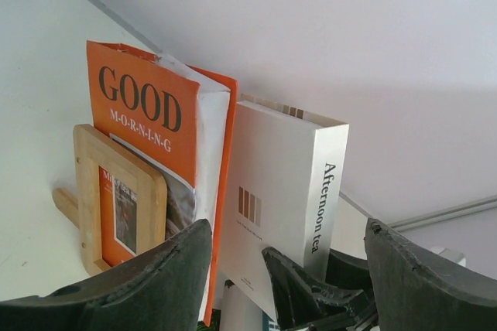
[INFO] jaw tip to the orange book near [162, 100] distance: 18.2 centimetres
